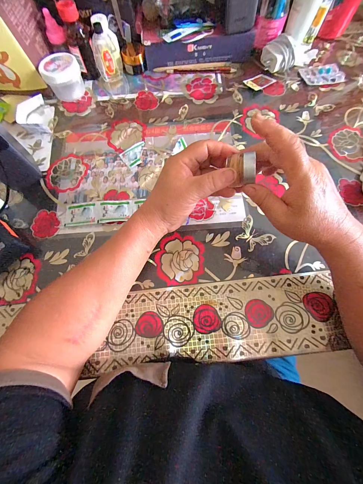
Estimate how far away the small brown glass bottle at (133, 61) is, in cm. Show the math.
Endpoints: (132, 43), (132, 75)
Real size ≈ 6.5 cm
Size in the image = 75 - 43 = 32 px
Focal length ≈ 210 px
Depth = focal length × real size / size in the image = 210 × 6.5 / 32 = 42.7 cm
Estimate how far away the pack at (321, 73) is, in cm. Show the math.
Endpoints: (301, 78), (343, 72)
Real size ≈ 8.5 cm
Size in the image = √((343 - 301)² + (78 - 72)²) = 42 px
Depth = focal length × real size / size in the image = 210 × 8.5 / 42 = 42.5 cm
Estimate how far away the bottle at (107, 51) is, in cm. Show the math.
Endpoints: (97, 13), (112, 81)
Real size ≈ 13.1 cm
Size in the image = √((112 - 97)² + (81 - 13)²) = 70 px
Depth = focal length × real size / size in the image = 210 × 13.1 / 70 = 39.3 cm
